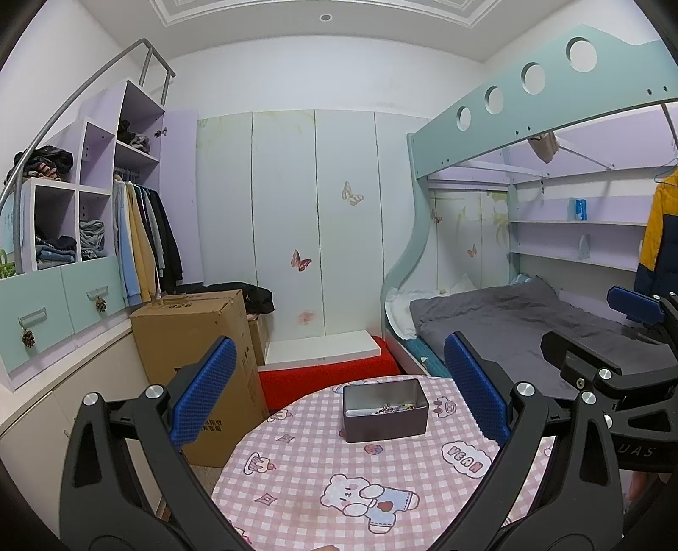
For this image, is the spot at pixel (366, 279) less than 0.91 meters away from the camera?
nope
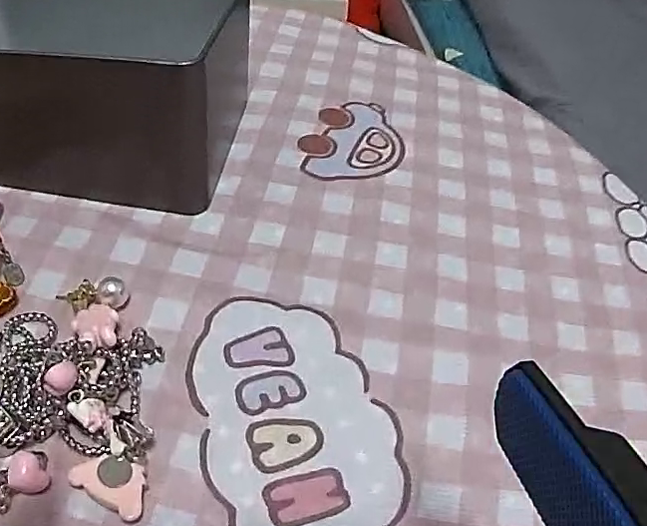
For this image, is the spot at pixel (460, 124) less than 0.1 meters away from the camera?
nope
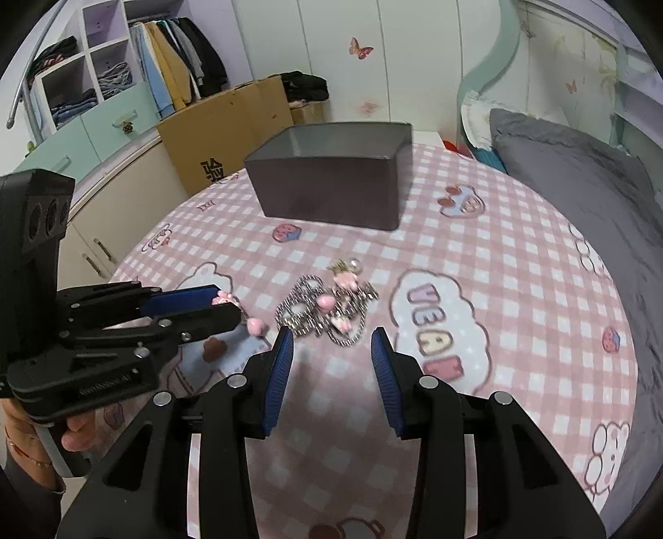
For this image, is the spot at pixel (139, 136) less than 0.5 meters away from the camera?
nope
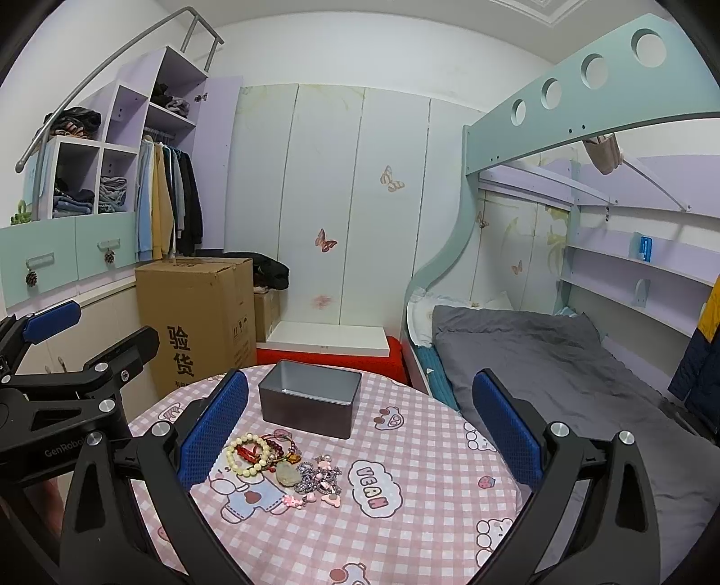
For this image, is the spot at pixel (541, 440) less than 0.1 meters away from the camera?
yep
